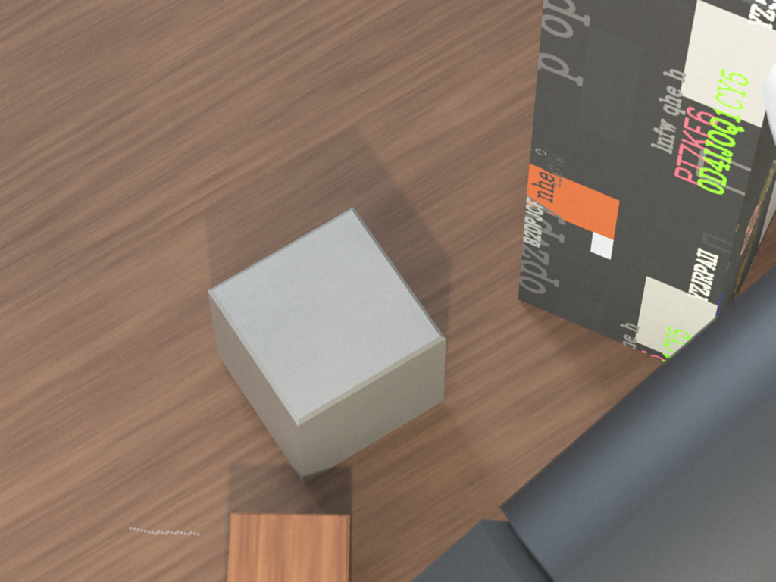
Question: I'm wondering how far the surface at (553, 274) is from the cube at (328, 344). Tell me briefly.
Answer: 2.8 in or so.

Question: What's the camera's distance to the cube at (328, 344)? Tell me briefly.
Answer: 30.0 in or so.

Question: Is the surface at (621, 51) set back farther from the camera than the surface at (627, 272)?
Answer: No

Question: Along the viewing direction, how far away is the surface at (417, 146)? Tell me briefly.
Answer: About 33.0 in from the camera.

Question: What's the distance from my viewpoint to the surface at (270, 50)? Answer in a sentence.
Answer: Its depth is about 33.5 in.

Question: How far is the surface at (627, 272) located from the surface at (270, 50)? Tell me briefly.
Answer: Around 5.8 in, point to point.

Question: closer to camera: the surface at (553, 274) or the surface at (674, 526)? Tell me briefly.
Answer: Closer: the surface at (674, 526)

